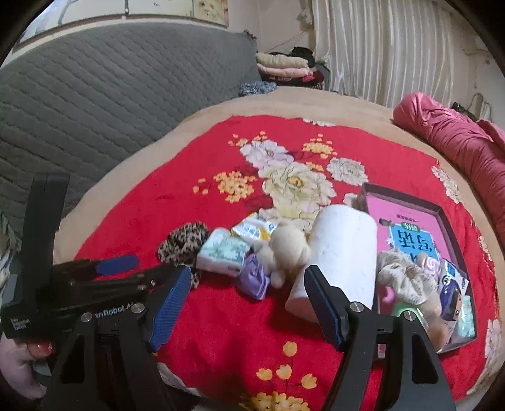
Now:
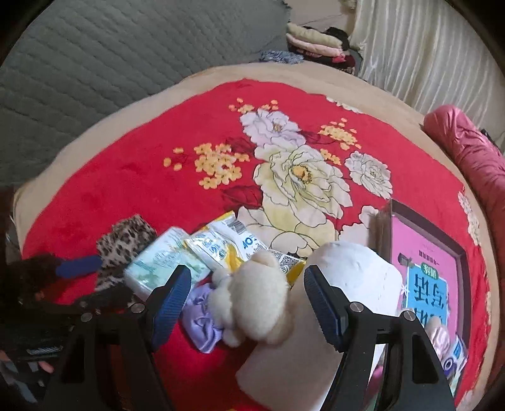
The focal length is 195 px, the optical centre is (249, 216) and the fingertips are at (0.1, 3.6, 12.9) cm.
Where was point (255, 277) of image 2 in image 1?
[283, 231]
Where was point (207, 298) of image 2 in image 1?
[255, 257]
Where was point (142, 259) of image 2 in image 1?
[206, 246]
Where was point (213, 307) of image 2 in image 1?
[261, 259]
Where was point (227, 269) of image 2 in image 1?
[263, 240]
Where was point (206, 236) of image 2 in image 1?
[244, 225]
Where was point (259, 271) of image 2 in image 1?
[284, 229]
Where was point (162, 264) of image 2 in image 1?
[220, 246]
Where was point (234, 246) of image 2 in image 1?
[263, 228]
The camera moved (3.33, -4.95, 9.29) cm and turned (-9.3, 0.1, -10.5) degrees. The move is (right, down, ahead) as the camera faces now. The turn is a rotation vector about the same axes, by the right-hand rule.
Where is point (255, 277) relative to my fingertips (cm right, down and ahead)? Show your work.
In image 1: (283, 231)
Lens distortion: small
Corrected for the turn = (283, 231) rotated by (9.3, -0.1, 10.5) degrees = (282, 205)
Shift in y = 205 - 277 = -72 px
Pixels from centre = 205 - 216 = -11 px
Depth = (focal length × move down - pixels from centre × move ahead) / shift = (195 × (-4.95) - (-11) × 9.29) / (-72) = (-965.25 - (-102.19)) / (-72) = -863.06 / (-72) = 12.0 cm
Right of the camera = (x - centre x) × depth / focal length = (255 - 249) × 12.0 / 195 = 0.4 cm
Down from the camera = (y - centre y) × depth / focal length = (277 - 216) × 12.0 / 195 = 3.8 cm
From the fingertips = (right, down, depth) - fingertips = (0.4, 3.8, 12.0) - (0.1, 3.6, 12.9) = (0.3, 0.2, -0.9) cm
If I closed now, would that point be between the fingertips? yes
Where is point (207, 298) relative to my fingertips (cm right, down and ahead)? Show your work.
In image 1: (255, 257)
Lens distortion: too large to triangulate
Depth by eye ≈ 13.2 cm
Right of the camera ≈ -3.1 cm
Down from the camera ≈ 6.0 cm
From the fingertips = (right, down, depth) - fingertips = (-3.1, 6.0, 13.2) - (0.1, 3.6, 12.9) = (-3.2, 2.4, 0.3) cm
If I closed now, would that point be between the fingertips? no
